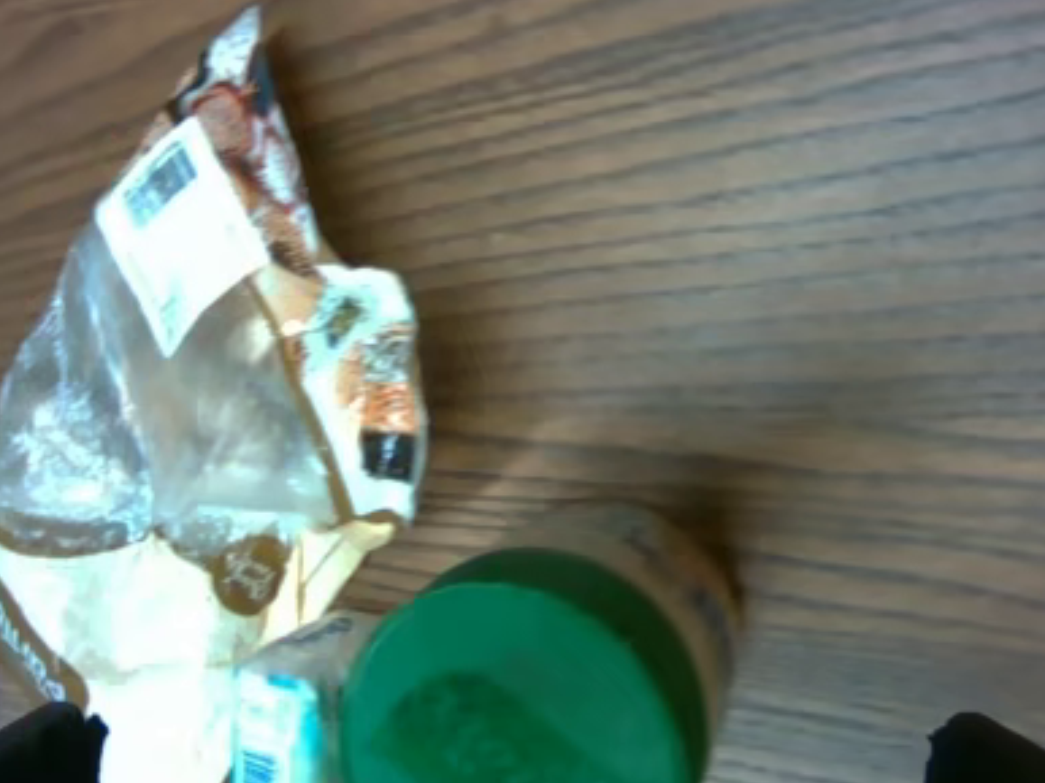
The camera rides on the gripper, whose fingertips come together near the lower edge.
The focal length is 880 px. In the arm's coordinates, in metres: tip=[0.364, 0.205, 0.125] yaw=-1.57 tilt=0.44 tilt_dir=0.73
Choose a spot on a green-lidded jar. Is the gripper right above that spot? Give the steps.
Green-lidded jar: pixel (534, 689)
Where the gripper would land: (652, 582)
Offset right in the image ≈ -0.016 m
Offset up in the image ≈ -0.014 m
Image right, in the arm's axes = (cos(yaw), sin(yaw)) = (cos(-1.57), sin(-1.57)) = (0.001, -1.000)
Image up, in the arm's axes = (-sin(yaw), cos(yaw)) = (1.000, 0.001)
Move = offset right × image right + offset up × image up = -0.016 × (0.001, -1.000) + (-0.014) × (1.000, 0.001) = (-0.014, 0.016) m
New position = tip + move = (0.364, 0.205) + (-0.014, 0.016) = (0.350, 0.221) m
Length of the move = √((-0.014)² + 0.016²) = 0.021 m
Lined up (within 0.02 m)? 0.021 ≥ 0.02, so no
